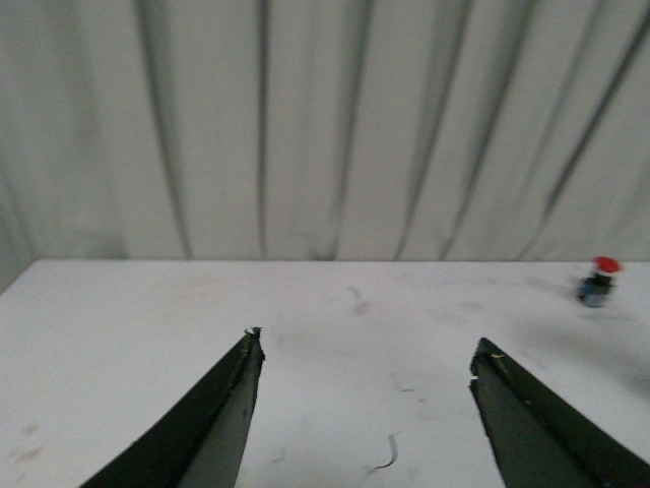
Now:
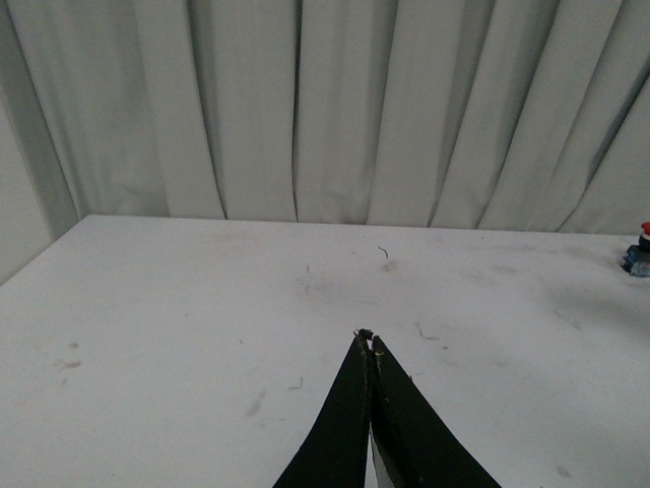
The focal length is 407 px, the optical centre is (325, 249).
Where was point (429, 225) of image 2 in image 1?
[396, 259]
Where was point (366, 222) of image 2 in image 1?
[334, 258]
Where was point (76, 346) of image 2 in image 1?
[34, 428]
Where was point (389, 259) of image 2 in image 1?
[360, 300]
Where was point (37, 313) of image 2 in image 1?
out of view
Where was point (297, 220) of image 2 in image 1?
[264, 258]
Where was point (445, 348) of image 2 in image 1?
[422, 400]
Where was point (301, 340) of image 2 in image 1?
[279, 401]
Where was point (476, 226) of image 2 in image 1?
[442, 258]
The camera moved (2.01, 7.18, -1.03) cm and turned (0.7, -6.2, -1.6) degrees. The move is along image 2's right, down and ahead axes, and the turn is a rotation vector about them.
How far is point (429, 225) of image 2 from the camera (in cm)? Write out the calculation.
Match in image 1: (396, 259)
Lens distortion: small
With the camera's turn undone = (396, 259) rotated by (-0.7, 6.2, 1.6) degrees = (442, 267)
Parallax in y = 267 − 225 = 42 px
Pixels from centre = 267 − 249 = 18 px
Depth = (focal length × move down − pixels from centre × move ahead) / parallax = (407 × 7.18 − 18 × (-1.03)) / 42 = (2922.26 − (-18.54)) / 42 = 2940.8 / 42 = 70.0 cm
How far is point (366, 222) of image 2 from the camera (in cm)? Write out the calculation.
Match in image 1: (334, 258)
Lens distortion: small
With the camera's turn undone = (334, 258) rotated by (-0.7, 6.2, 1.6) degrees = (378, 264)
Parallax in y = 264 − 222 = 42 px
Pixels from centre = 264 − 249 = 15 px
Depth = (focal length × move down − pixels from centre × move ahead) / parallax = (407 × 7.18 − 15 × (-1.03)) / 42 = (2922.26 − (-15.45)) / 42 = 2937.71 / 42 = 69.9 cm
